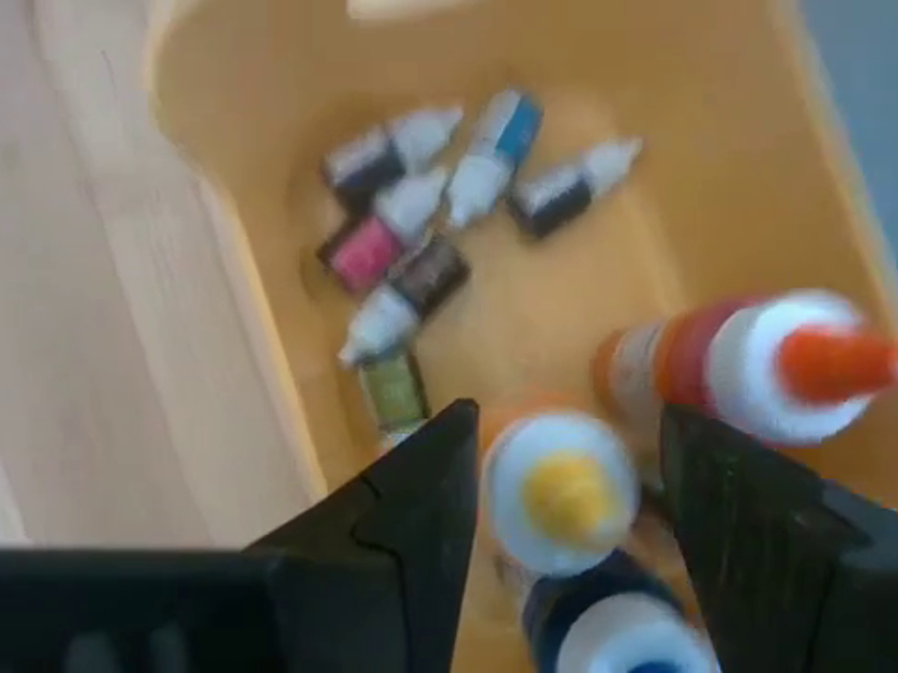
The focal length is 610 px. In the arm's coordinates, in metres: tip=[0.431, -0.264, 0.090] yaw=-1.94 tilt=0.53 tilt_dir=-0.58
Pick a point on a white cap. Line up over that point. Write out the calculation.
White cap: pixel (608, 159)
Going straight down, the gripper lands at: (564, 436)
Error right in the image ≈ 0.033 m
Error up in the image ≈ 0.090 m
Image right, in the arm's axes = (cos(yaw), sin(yaw)) = (cos(-1.94), sin(-1.94)) = (-0.361, -0.933)
Image up, in the arm's axes = (-sin(yaw), cos(yaw)) = (0.933, -0.361)
Move = error right × image right + error up × image up = 0.033 × (-0.361, -0.933) + 0.090 × (0.933, -0.361) = (0.072, -0.063) m
Target = tip + move = (0.431, -0.264) + (0.072, -0.063) = (0.503, -0.327) m
Distance to move = √(0.072² + (-0.063)²) = 0.096 m
Lined up before moving (within 0.02 m)? 0.096 ≥ 0.02, so no
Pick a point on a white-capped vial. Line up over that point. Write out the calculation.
White-capped vial: pixel (509, 124)
Going straight down, the gripper lands at: (564, 436)
Error right in the image ≈ -0.001 m
Error up in the image ≈ 0.099 m
Image right, in the arm's axes = (cos(yaw), sin(yaw)) = (cos(-1.94), sin(-1.94)) = (-0.361, -0.933)
Image up, in the arm's axes = (-sin(yaw), cos(yaw)) = (0.933, -0.361)
Move = error right × image right + error up × image up = -0.001 × (-0.361, -0.933) + 0.099 × (0.933, -0.361) = (0.093, -0.035) m
Target = tip + move = (0.431, -0.264) + (0.093, -0.035) = (0.524, -0.299) m
Distance to move = √(0.093² + (-0.035)²) = 0.099 m
Lined up before moving (within 0.02 m)? 0.099 ≥ 0.02, so no
